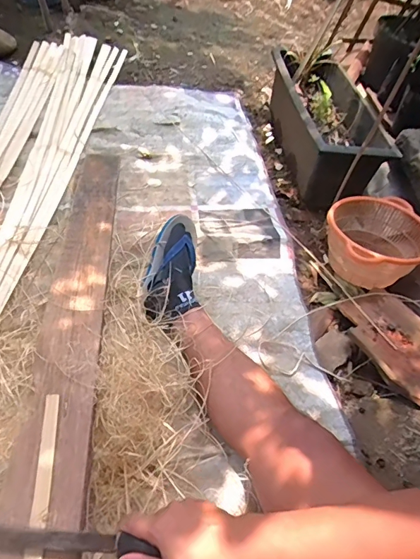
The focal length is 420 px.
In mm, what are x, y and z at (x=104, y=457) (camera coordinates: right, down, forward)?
(-157, 265, 614)

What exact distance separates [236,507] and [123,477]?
184 millimetres

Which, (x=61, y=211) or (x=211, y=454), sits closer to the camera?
(x=211, y=454)

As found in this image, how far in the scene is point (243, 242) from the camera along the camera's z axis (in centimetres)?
108.8

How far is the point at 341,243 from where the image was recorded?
3.298 ft

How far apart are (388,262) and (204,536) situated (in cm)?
71.2

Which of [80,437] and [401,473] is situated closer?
[80,437]

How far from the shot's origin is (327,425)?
29.99 inches

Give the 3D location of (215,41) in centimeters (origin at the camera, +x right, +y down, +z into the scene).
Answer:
(2.3, -105.6, 188.1)

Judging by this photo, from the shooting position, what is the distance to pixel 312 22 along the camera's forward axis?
2.218 meters

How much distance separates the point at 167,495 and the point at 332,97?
4.146 feet

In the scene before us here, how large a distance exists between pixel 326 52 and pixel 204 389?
1282 millimetres

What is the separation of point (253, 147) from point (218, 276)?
56.1 cm

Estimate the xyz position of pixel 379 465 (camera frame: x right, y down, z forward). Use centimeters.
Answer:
(29.1, 32.1, 73.5)

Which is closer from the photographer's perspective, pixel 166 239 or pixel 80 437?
pixel 80 437

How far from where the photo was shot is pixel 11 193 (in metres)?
1.124

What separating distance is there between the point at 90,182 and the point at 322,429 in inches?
32.95

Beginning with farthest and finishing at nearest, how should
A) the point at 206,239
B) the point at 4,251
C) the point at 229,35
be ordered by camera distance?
the point at 229,35 → the point at 206,239 → the point at 4,251

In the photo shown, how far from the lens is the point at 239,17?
7.031 ft

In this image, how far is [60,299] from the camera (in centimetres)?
77.4

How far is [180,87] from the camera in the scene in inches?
60.52

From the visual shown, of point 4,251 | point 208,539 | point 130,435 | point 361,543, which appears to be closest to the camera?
point 361,543

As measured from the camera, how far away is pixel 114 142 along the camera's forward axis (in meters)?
1.323
